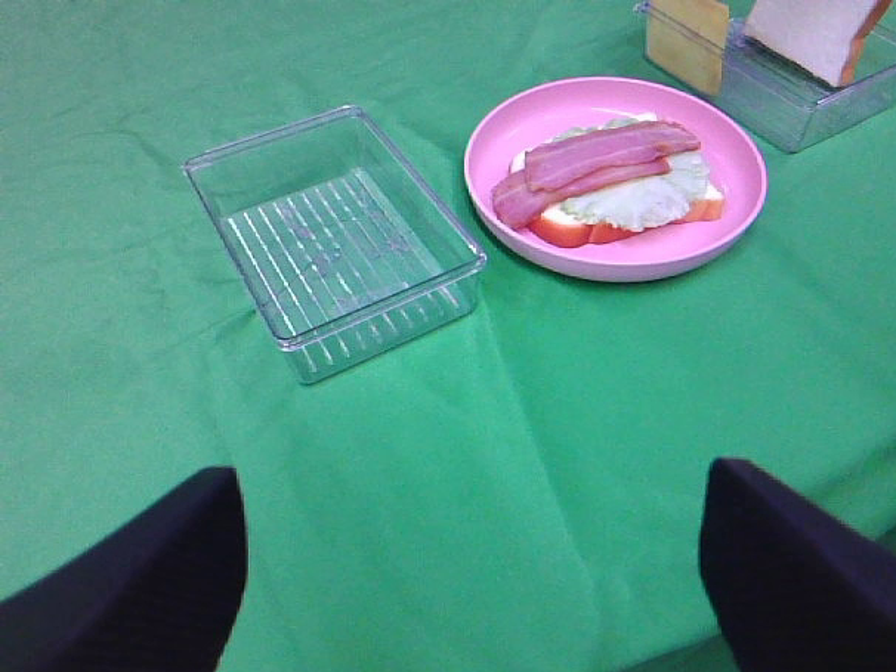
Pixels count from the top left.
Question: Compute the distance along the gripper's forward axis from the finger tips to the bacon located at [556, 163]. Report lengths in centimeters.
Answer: 41.9 cm.

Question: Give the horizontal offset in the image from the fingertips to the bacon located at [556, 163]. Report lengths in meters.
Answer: 0.067 m right.

